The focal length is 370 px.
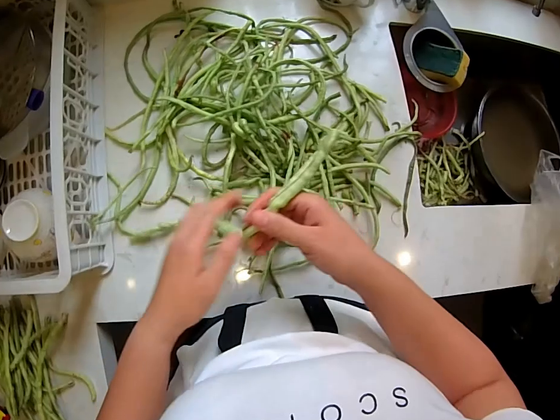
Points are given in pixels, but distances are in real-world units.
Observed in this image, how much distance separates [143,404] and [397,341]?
0.275 metres

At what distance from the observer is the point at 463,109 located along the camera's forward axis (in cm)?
84.0

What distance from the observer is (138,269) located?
551 mm

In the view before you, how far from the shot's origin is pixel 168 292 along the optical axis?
1.098 ft

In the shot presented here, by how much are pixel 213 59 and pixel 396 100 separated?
0.305 m

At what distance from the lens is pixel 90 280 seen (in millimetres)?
549

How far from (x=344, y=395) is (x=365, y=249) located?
157 mm

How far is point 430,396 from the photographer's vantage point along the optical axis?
23.0cm

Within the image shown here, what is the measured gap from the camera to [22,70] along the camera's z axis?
1.556ft

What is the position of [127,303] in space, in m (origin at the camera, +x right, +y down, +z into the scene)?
(-0.247, 0.149, 0.548)

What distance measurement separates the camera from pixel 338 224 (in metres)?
0.361

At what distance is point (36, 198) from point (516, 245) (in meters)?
0.792

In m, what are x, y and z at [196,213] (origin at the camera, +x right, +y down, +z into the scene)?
(-0.083, 0.003, 0.359)

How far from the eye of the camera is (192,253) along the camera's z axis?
341 mm

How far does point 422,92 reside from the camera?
0.784m

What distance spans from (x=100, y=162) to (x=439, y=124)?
709mm

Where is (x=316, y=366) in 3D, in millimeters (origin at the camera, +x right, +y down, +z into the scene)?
(31, 118, 263)
